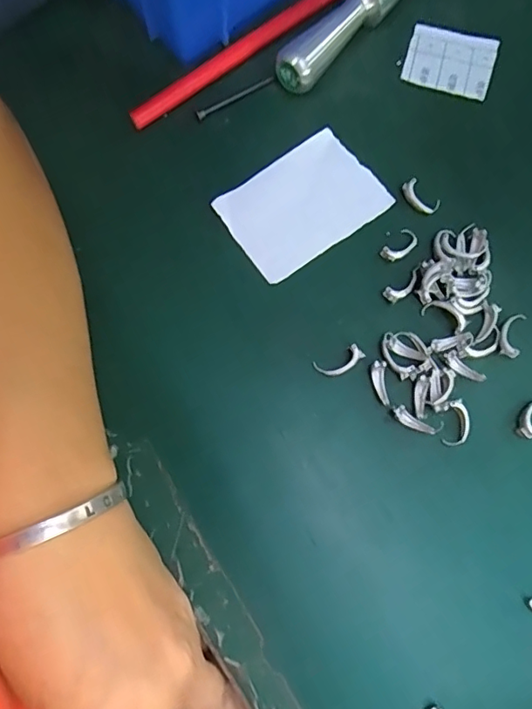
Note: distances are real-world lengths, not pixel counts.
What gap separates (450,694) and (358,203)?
22.3 cm

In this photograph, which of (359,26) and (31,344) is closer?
(31,344)

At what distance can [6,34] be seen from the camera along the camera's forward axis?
28.4cm

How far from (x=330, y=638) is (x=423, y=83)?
27.5cm

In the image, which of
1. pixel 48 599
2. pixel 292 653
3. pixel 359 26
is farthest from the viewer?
pixel 359 26

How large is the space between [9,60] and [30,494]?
23.2 cm

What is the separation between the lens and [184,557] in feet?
0.747

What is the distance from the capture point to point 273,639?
0.222 m

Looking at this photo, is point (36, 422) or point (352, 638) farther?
point (352, 638)

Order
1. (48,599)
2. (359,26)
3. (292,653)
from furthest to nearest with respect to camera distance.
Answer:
(359,26) > (292,653) > (48,599)

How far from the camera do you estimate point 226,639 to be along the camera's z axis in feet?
0.723

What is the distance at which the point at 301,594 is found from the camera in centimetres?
22.7

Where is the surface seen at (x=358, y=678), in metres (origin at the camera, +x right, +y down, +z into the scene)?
(0.038, 0.136, 0.219)

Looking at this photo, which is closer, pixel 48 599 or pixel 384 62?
pixel 48 599

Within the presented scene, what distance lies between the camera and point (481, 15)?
285 millimetres

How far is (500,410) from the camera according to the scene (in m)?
0.241

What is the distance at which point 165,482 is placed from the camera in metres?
0.234

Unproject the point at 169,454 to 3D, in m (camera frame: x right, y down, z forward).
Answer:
(-0.044, 0.045, 0.237)

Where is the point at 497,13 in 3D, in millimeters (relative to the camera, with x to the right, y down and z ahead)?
(127, -187, 286)

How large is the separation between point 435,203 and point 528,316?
71 mm

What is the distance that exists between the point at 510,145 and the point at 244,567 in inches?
9.70

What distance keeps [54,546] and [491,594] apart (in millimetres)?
180

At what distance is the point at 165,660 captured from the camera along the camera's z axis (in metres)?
0.188
